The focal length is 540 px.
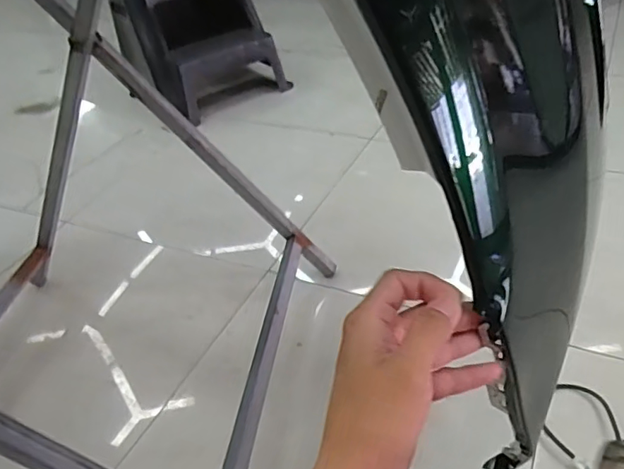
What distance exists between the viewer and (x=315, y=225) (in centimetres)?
126.2

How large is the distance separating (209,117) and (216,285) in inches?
33.31

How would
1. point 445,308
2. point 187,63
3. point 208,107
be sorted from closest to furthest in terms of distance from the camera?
point 445,308 → point 187,63 → point 208,107

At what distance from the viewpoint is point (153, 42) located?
175.9 cm

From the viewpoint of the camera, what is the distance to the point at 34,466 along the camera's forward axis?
22.24 inches

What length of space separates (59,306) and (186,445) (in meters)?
0.454

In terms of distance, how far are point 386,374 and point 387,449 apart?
37mm

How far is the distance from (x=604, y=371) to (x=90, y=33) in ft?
3.222

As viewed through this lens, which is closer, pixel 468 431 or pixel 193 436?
pixel 468 431

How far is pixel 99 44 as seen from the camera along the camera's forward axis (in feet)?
2.971

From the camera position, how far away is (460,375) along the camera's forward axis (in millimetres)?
323

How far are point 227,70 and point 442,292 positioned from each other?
1667 millimetres

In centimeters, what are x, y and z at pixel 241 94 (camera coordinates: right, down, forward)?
(-24.7, -49.6, 195.2)

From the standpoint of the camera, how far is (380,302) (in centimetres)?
29.4

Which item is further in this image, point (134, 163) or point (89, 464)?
point (134, 163)

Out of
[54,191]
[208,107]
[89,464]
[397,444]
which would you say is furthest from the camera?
[208,107]

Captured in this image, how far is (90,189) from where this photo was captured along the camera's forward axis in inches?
62.34

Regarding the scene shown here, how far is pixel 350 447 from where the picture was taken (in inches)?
10.17

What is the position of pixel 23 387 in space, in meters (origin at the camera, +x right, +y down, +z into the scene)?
(-0.535, 0.286, 1.053)

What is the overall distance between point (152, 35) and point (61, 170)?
87.9 cm

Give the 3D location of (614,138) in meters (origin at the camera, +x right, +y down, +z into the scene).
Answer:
(0.748, -0.236, 1.280)

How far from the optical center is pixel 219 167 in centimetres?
102.1

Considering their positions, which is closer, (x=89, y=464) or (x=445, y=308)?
(x=445, y=308)
